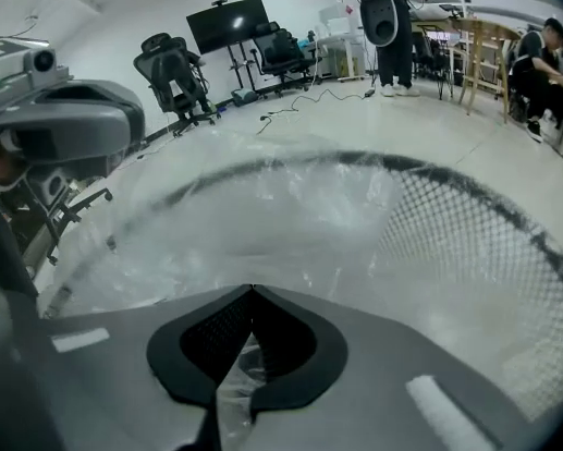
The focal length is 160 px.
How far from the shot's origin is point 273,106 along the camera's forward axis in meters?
1.506

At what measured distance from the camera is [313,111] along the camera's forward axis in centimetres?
105.6

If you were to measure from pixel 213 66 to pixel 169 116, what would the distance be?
4.033 feet

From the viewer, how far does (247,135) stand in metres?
0.940

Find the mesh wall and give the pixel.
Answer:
(475, 263)

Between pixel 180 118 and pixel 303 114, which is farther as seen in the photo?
pixel 180 118

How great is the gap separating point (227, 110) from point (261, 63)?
36.15 inches

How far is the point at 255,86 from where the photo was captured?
242.2 centimetres

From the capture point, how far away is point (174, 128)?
94.46 inches

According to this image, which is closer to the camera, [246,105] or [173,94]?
[173,94]

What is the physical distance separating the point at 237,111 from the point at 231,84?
1221 mm

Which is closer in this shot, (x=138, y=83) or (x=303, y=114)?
(x=303, y=114)

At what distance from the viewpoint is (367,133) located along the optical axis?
26.25 inches

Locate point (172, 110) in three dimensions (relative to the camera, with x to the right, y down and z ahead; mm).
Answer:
(-1108, -1200, 1235)

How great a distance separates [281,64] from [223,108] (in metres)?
1.249

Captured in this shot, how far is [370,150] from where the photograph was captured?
56.4 centimetres

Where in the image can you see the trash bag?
(266,215)

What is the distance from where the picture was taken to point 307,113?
1.035 meters

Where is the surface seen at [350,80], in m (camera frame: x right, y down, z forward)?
(1.278, -2.418, 2.144)
